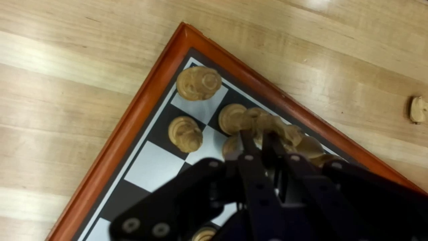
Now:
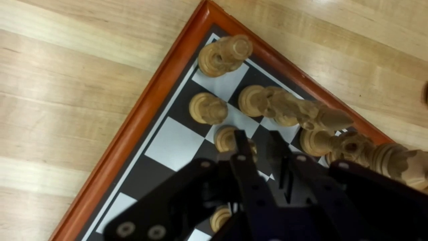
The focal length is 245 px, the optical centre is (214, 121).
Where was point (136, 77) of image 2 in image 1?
[116, 101]
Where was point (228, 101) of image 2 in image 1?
[208, 124]
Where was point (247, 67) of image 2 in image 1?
[226, 89]
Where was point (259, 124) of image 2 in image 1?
hidden
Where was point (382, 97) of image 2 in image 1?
[364, 113]
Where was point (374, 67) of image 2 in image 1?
[356, 84]
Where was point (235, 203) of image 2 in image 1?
on the gripper
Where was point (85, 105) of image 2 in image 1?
[64, 130]
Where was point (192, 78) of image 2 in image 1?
[171, 102]
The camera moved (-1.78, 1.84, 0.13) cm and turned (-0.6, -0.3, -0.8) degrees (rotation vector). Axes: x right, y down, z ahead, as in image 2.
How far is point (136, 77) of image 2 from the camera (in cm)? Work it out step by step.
Match in image 1: (116, 101)
Lens distortion: small
Without the rotation = (116, 101) rotated by (0.6, 0.3, 0.8) degrees = (118, 97)
Shift in y = 97 − 77 = 20 px
Pixels from centre = 97 − 121 = -24 px
Depth = (focal length × move down − pixels from centre × move ahead) / shift = (245 × 1.84 − (-24) × 0.13) / 20 = (450.8 − (-3.12)) / 20 = 453.92 / 20 = 22.7 cm
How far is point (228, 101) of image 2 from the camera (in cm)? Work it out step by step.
Match in image 1: (208, 124)
Lens distortion: small
Without the rotation = (208, 124) rotated by (0.6, 0.3, 0.8) degrees = (209, 121)
Shift in y = 121 − 101 = 20 px
Pixels from centre = 121 − 121 = 0 px
Depth = (focal length × move down − pixels from centre × move ahead) / shift = (245 × 1.84 − 0 × 0.13) / 20 = (450.8 − 0) / 20 = 450.8 / 20 = 22.5 cm
